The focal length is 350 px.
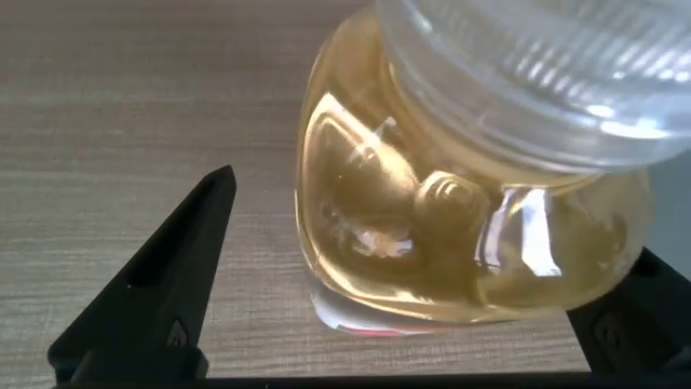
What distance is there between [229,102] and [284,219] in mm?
90

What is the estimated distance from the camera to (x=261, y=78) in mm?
237

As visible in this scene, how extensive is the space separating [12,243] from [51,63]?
12.7cm

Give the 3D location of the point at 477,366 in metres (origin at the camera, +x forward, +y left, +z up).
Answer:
(0.168, -0.064, -0.084)

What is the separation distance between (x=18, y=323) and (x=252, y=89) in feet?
0.57

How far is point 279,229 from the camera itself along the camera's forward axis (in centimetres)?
19.2

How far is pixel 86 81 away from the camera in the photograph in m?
0.23

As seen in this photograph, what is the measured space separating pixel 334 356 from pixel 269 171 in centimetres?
10.6

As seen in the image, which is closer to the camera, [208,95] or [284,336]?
[284,336]

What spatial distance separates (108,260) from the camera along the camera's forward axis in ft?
0.59

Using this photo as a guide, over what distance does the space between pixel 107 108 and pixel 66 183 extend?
0.175 ft

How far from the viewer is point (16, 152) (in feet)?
0.66

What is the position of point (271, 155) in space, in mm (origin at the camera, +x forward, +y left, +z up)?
(211, 44, 23)

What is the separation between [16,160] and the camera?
0.657 feet

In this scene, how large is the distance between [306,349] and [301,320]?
0.044ft

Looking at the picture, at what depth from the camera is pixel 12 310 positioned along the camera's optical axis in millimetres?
166

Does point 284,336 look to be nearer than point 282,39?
Yes

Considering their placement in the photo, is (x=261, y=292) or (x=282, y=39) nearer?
(x=261, y=292)

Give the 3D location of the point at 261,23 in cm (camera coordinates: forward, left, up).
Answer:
(26.0, 6.2, 12.6)

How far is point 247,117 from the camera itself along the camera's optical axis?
0.22 metres

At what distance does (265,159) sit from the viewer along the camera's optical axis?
0.688 ft
